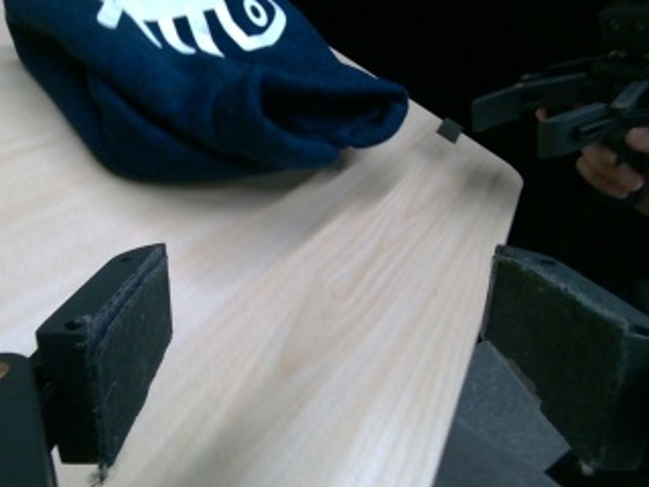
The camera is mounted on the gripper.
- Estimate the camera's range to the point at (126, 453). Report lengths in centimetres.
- 12.9 centimetres
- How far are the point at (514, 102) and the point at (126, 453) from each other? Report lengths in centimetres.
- 33.9 centimetres
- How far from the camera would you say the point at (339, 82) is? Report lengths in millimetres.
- 245 millimetres
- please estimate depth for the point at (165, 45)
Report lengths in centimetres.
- 24.0 centimetres
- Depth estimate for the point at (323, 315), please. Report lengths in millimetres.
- 200 millimetres
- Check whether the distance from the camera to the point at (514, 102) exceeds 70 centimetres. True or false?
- false
